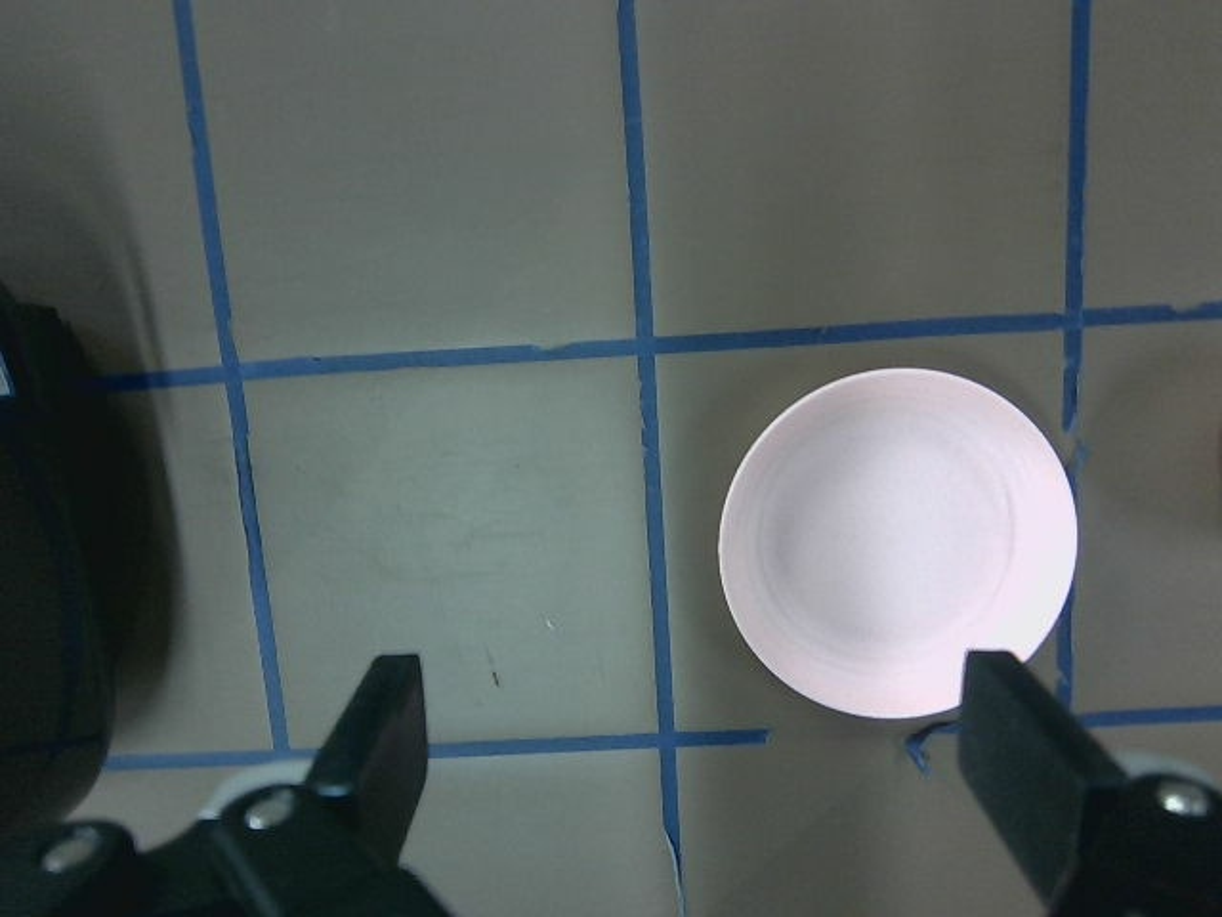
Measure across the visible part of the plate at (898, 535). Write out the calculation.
Physical size ≈ 19.6 cm
Edges: (747, 639), (1047, 441)
Size in the image = sqrt((1047 - 747)^2 + (639 - 441)^2) = 359 px
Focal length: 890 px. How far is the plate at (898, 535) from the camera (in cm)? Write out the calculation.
Depth = focal length * physical size / size in the image = 890 * 19.6 / 359 = 48.6 cm
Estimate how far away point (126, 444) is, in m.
0.523
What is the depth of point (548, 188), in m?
0.494
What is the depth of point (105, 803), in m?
0.564
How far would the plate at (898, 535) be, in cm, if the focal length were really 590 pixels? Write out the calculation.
Depth = focal length * physical size / size in the image = 590 * 19.6 / 359 = 32.2 cm
